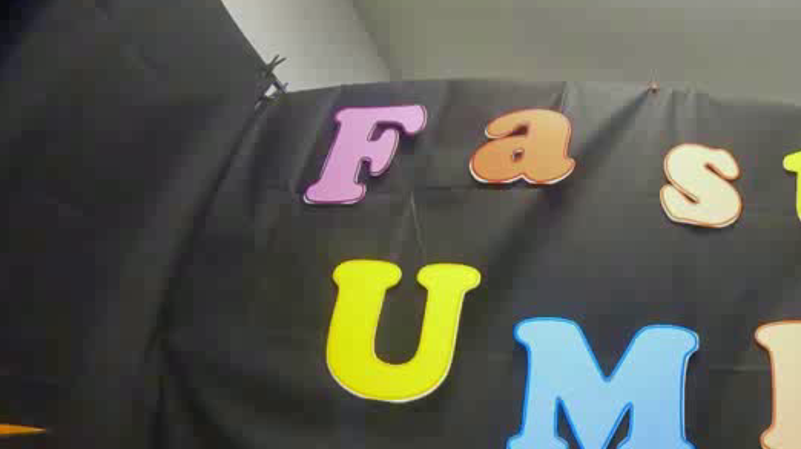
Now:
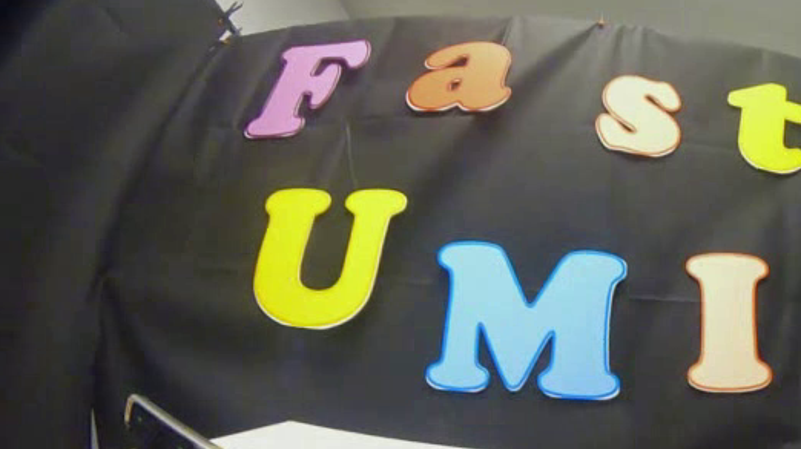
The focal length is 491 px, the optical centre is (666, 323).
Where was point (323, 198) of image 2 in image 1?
[393, 271]
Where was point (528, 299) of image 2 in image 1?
[605, 373]
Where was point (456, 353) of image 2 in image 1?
[536, 425]
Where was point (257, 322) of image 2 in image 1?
[332, 394]
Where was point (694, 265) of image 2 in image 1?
[762, 334]
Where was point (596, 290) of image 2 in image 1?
[670, 363]
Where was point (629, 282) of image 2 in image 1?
[702, 354]
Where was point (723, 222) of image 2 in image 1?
[786, 288]
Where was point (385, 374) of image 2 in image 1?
[466, 446]
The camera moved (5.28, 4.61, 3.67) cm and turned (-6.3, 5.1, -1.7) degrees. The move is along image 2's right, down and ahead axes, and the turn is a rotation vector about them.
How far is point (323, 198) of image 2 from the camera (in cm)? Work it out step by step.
In image 1: (393, 271)
Lens distortion: too large to triangulate
Depth ≈ 75.8 cm
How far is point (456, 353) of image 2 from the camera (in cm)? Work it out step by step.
In image 1: (536, 425)
Lens distortion: too large to triangulate
Depth ≈ 79.7 cm
